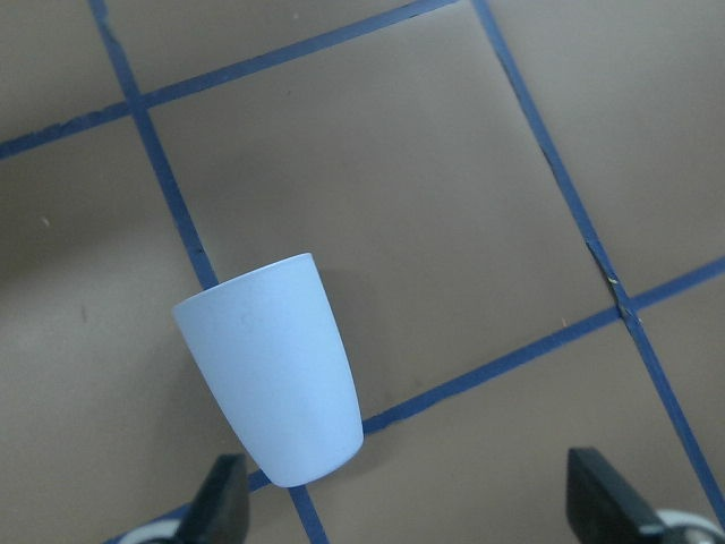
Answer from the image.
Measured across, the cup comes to 7 centimetres.
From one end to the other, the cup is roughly 11 centimetres.
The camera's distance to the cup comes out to 25 centimetres.
